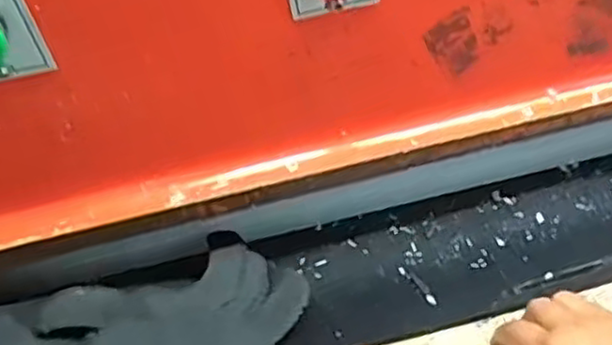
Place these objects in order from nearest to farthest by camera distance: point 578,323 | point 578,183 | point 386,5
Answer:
point 578,323, point 386,5, point 578,183

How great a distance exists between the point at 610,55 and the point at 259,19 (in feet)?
0.946

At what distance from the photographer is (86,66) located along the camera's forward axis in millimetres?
471

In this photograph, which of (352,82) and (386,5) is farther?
(352,82)

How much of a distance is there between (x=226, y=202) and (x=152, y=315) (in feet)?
0.322

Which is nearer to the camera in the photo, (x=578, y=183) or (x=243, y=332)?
(x=243, y=332)

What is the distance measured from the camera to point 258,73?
0.505 m

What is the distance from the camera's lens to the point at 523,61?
0.532m

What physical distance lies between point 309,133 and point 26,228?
0.722ft

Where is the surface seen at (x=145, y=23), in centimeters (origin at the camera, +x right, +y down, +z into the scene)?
(-10.2, -9.6, 45.7)

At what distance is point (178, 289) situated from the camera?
563mm

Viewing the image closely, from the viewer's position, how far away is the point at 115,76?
482 millimetres

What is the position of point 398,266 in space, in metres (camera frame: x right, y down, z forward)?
(0.077, 0.079, 0.584)

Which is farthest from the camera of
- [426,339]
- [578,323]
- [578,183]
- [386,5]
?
[578,183]

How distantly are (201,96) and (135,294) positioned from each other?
0.535 feet

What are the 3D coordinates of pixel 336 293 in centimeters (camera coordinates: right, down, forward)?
(2.5, 9.7, 56.7)

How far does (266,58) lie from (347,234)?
19.8cm

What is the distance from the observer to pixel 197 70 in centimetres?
49.2

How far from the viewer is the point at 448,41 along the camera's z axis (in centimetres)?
50.8

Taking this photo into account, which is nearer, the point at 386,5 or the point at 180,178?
the point at 386,5

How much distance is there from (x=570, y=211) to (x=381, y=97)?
20.7cm

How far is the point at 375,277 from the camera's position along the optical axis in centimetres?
57.8

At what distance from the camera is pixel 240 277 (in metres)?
0.574
